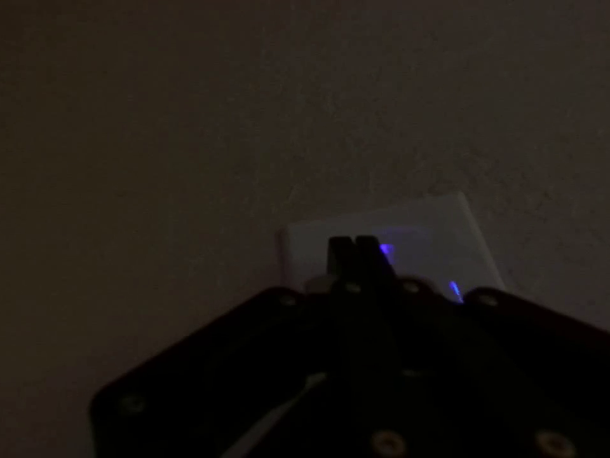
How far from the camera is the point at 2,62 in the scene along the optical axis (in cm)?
30.6

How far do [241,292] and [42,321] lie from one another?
0.306 ft

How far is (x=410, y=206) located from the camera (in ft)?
0.66

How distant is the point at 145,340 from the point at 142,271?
32 millimetres

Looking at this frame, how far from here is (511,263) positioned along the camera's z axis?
0.18 metres

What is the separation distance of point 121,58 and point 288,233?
172mm

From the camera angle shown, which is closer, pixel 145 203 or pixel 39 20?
pixel 145 203

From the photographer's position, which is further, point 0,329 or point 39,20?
point 39,20

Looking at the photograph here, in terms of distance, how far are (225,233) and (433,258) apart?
0.09 meters

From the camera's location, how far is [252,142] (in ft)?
0.76

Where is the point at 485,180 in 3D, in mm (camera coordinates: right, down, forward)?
(75, -20, 202)

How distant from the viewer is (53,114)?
0.27m

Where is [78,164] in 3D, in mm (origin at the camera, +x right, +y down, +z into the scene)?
(-122, -35, 244)

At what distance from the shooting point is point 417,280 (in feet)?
0.44

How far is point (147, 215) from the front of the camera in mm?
221

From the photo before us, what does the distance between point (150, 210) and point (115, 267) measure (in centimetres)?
3.2

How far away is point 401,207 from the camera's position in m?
0.20

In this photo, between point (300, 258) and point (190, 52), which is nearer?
point (300, 258)

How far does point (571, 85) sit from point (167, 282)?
20.0 cm

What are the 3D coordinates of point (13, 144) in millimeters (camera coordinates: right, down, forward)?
(-170, -49, 261)

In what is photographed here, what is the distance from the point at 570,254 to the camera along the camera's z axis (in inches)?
7.17
